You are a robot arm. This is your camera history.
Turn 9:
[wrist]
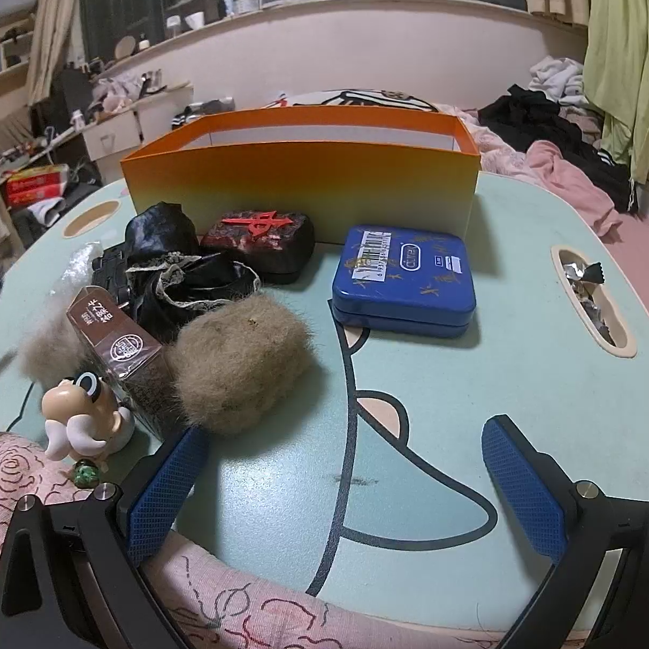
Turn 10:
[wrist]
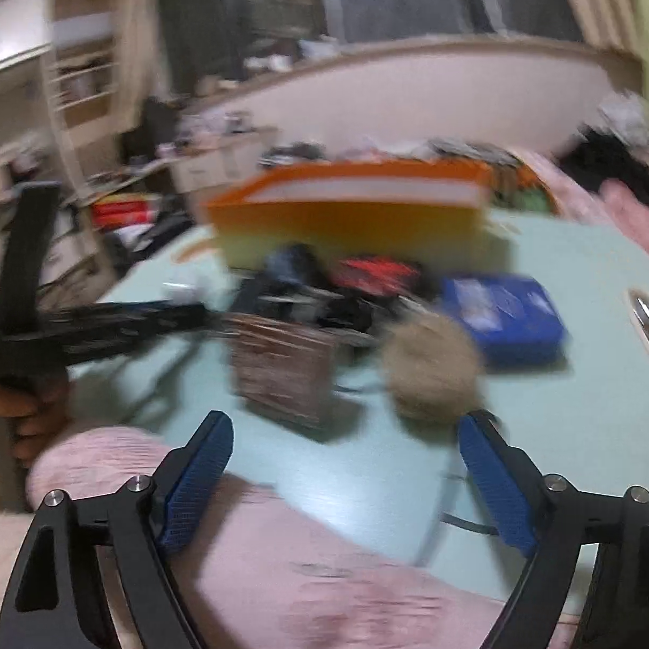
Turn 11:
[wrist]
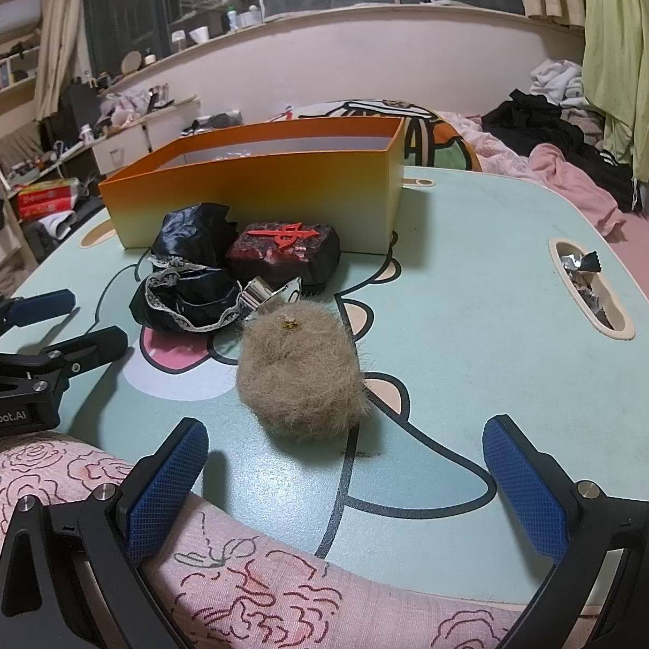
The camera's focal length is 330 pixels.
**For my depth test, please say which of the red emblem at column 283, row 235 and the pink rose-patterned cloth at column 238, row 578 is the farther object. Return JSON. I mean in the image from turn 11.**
{"estimate": "red emblem"}

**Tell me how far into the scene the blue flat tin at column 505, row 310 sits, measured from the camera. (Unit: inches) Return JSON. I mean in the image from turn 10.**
{"estimate_in": 6}

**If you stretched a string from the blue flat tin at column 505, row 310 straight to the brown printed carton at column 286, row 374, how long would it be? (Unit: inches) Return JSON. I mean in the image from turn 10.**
{"estimate_in": 5}

